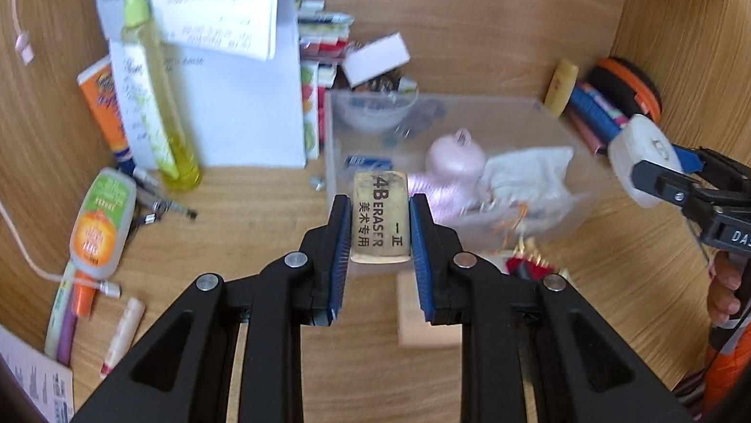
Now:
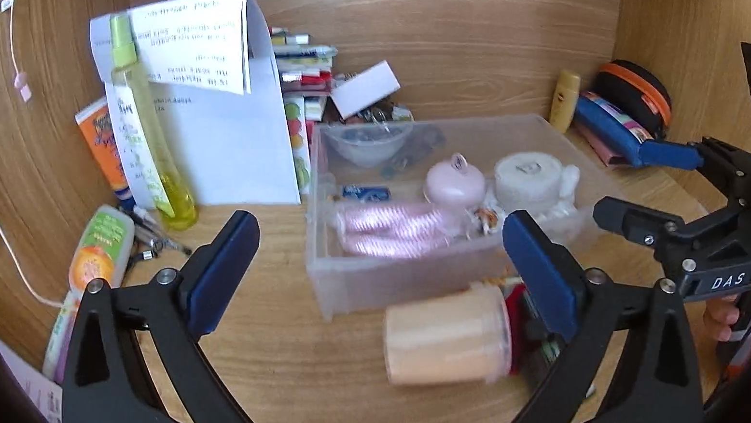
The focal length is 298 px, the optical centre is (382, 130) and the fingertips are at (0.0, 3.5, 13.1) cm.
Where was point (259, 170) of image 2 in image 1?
[267, 133]
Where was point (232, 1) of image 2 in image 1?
out of view
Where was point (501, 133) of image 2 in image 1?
[500, 113]
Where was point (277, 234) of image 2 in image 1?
[283, 197]
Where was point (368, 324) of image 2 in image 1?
[373, 288]
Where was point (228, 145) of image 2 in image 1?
[238, 107]
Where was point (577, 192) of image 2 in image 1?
[568, 177]
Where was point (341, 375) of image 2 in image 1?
[349, 337]
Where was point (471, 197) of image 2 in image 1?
[472, 172]
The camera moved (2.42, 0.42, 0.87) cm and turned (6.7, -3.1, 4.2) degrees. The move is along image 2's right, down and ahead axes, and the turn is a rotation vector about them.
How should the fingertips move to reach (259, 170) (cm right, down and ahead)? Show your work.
Same point in image 1: (267, 133)
Lens distortion: too large to triangulate
Depth by eye: about 27.6 cm
Right of the camera: about -12.2 cm
Down from the camera: about 4.0 cm
Offset = (right, down, depth) - fingertips = (-12.2, 4.0, 27.6) - (0.0, 3.5, 13.1) = (-12.2, 0.5, 14.5) cm
Between the fingers? no
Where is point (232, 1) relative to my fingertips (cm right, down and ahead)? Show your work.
Same point in image 1: out of view, so can't triangulate
Depth by eye: about 15.9 cm
Right of the camera: about -9.6 cm
Down from the camera: about -8.2 cm
Offset = (right, down, depth) - fingertips = (-9.6, -8.2, 15.9) - (0.0, 3.5, 13.1) = (-9.6, -11.7, 2.8) cm
Between the fingers? no
